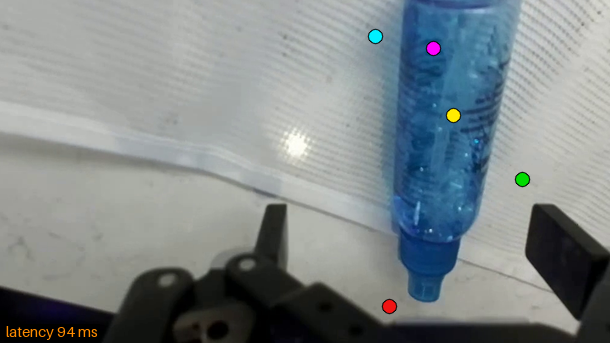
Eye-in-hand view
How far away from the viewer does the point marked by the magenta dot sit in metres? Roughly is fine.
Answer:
Approximately 0.12 m.
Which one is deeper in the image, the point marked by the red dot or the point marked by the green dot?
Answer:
My answer is the point marked by the red dot.
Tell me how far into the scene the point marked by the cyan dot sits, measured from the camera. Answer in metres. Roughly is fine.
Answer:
The point marked by the cyan dot sits about 0.14 m away.
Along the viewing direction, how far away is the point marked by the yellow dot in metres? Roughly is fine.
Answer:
0.13 m.
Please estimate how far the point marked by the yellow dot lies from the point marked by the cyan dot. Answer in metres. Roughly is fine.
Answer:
Close to 0.04 m.
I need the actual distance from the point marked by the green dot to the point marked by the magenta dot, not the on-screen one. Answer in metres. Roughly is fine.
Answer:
The distance is about 0.09 m.
